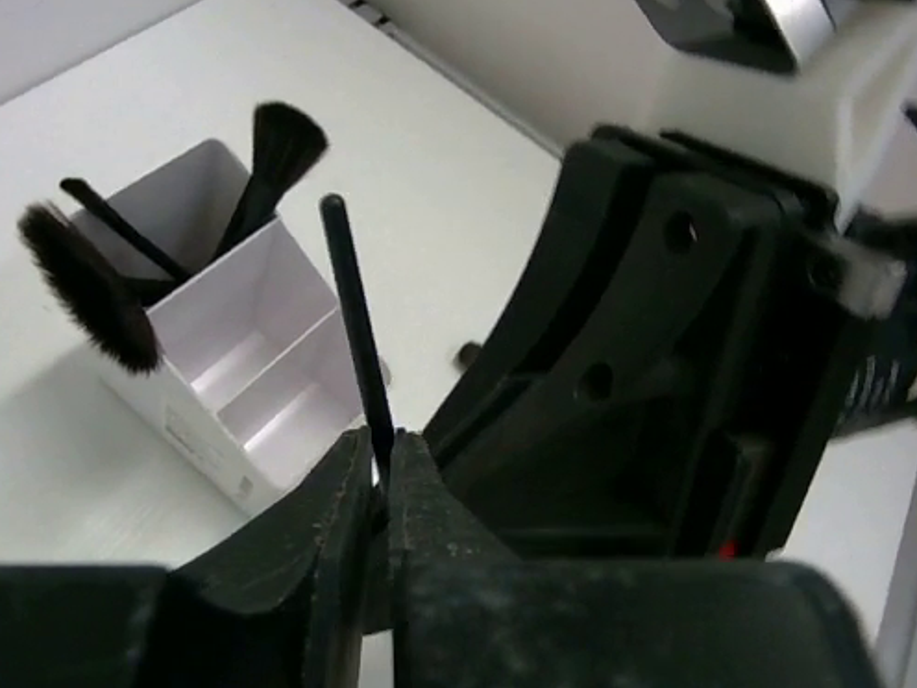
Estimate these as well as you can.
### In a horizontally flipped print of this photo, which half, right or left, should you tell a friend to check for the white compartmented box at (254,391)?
Right.

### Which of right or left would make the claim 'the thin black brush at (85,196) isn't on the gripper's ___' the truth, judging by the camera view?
Right.

